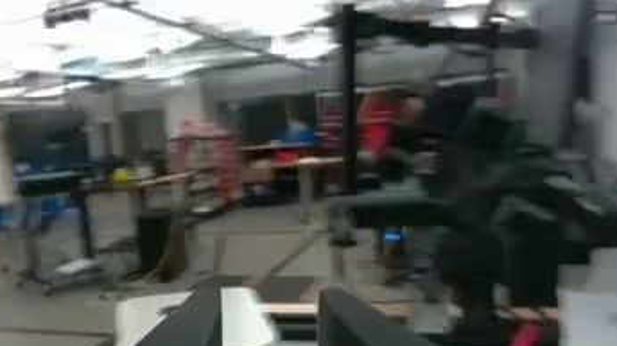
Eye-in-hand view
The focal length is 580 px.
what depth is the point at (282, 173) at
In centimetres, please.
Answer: From where the picture was taken, the point at (282, 173) is about 547.2 cm away.
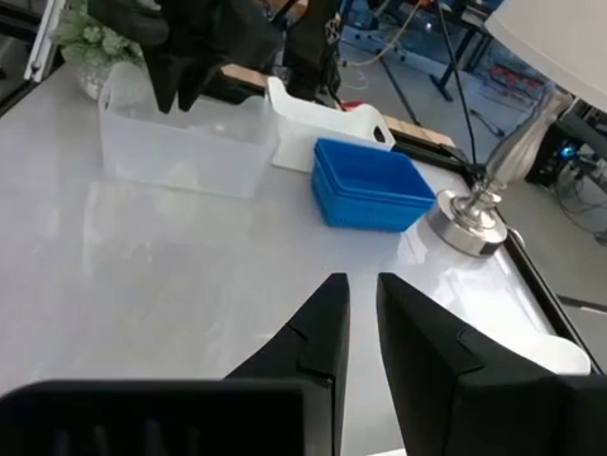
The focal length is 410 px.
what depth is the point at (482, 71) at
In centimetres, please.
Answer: From where the picture was taken, the point at (482, 71) is about 464.0 cm away.
